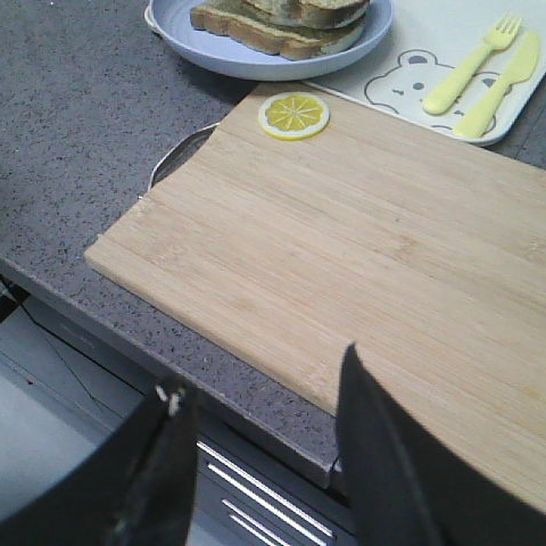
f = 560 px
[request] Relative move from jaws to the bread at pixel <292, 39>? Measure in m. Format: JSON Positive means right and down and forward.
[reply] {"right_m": 0.029, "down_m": -0.079, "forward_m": 0.426}
